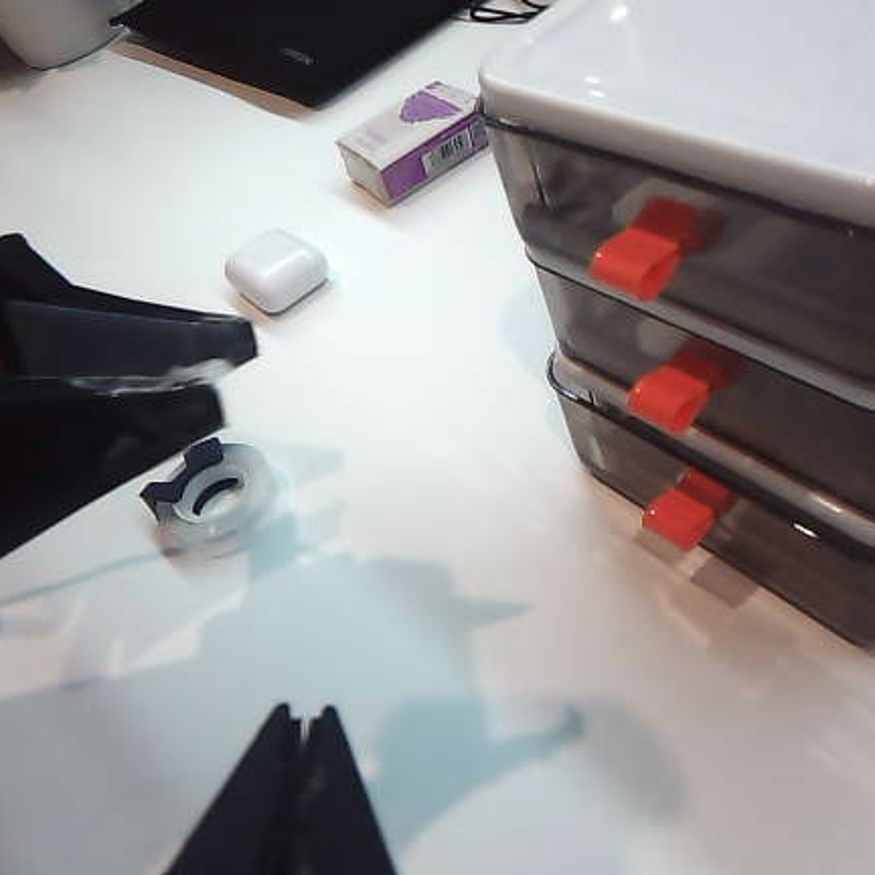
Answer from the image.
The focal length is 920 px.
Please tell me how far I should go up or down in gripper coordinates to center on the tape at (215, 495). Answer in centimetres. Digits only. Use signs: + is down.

16.4

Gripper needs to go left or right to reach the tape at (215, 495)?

left

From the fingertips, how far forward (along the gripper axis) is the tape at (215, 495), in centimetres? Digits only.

24.8

